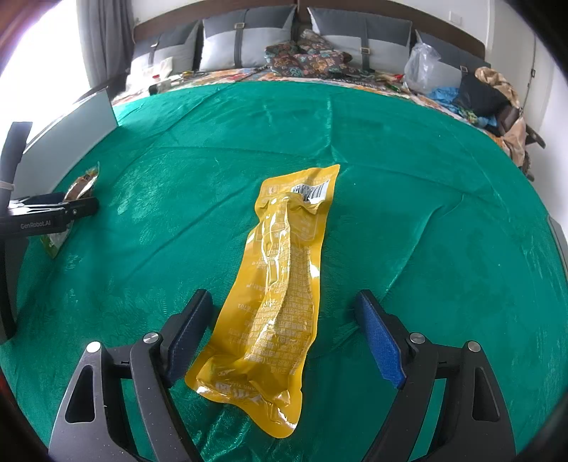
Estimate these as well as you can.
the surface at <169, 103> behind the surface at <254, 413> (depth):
300 millimeters
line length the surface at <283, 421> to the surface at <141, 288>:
118 millimeters
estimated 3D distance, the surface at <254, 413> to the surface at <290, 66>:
1016 millimeters
